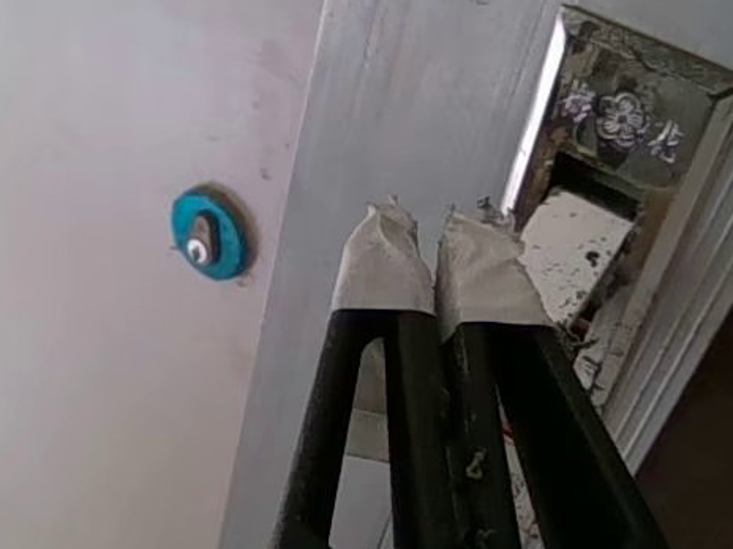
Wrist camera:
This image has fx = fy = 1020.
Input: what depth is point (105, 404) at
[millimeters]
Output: 660 mm.
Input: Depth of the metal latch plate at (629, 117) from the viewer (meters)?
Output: 0.16 m.
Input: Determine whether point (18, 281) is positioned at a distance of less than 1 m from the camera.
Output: Yes.
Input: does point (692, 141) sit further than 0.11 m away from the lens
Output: Yes.
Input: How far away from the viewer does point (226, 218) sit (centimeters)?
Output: 53 cm.
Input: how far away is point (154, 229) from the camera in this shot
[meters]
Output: 0.57 m.
